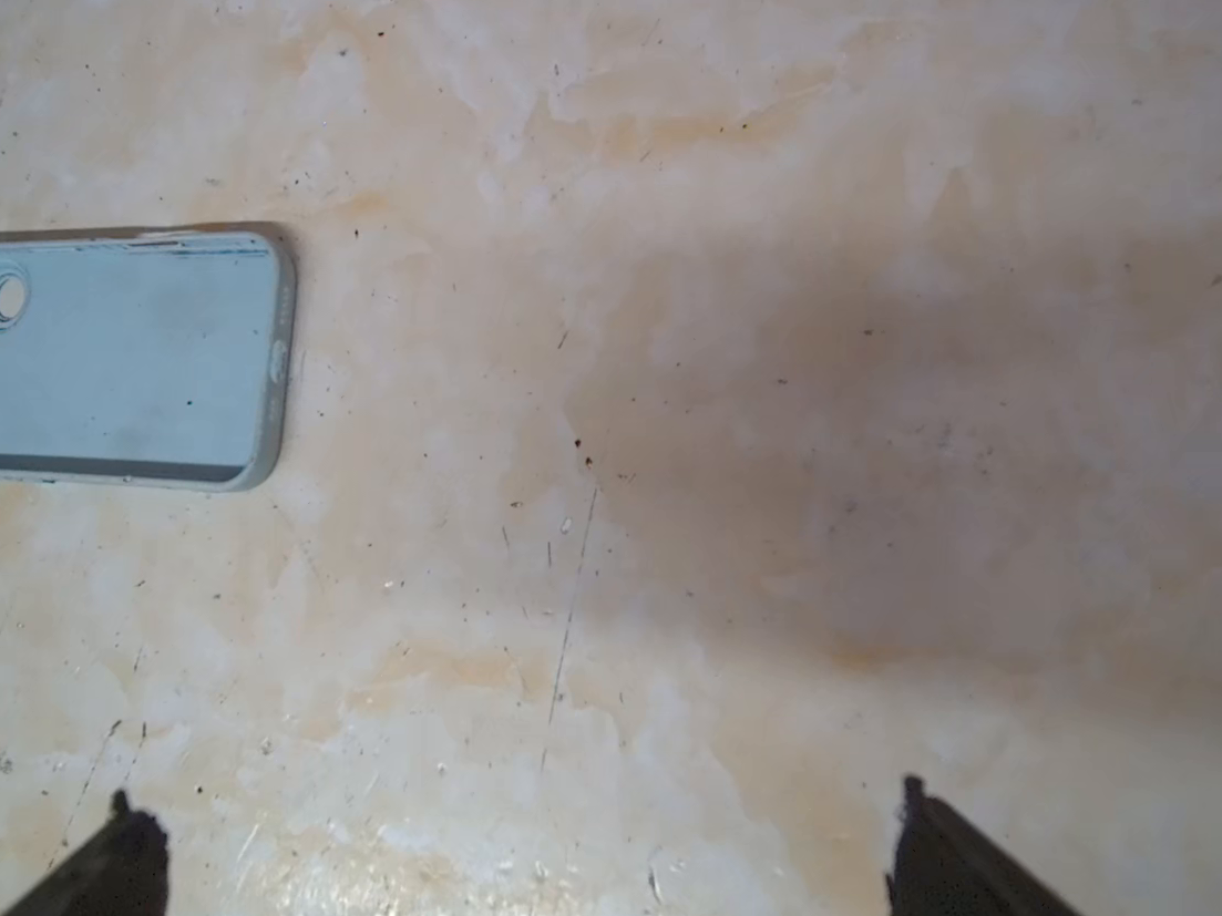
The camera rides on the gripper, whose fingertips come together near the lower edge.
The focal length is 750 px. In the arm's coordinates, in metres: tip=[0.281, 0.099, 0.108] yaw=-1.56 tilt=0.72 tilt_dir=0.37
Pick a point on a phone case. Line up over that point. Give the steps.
Phone case: pixel (93, 364)
Where the gripper would land: (633, 739)
Offset right in the image ≈ -0.176 m
Offset up in the image ≈ 0.105 m
Image right, in the arm's axes = (cos(yaw), sin(yaw)) = (cos(-1.56), sin(-1.56)) = (0.011, -1.000)
Image up, in the arm's axes = (-sin(yaw), cos(yaw)) = (1.000, 0.011)
Move = offset right * image right + offset up * image up = -0.176 * (0.011, -1.000) + 0.105 * (1.000, 0.011) = (0.103, 0.177) m
Target = tip + move = (0.281, 0.099) + (0.103, 0.177) = (0.384, 0.276) m
Length of the move = sqrt(0.103^2 + 0.177^2) = 0.205 m
Already lined up (within 0.02 m)? 0.205 >= 0.02, so no
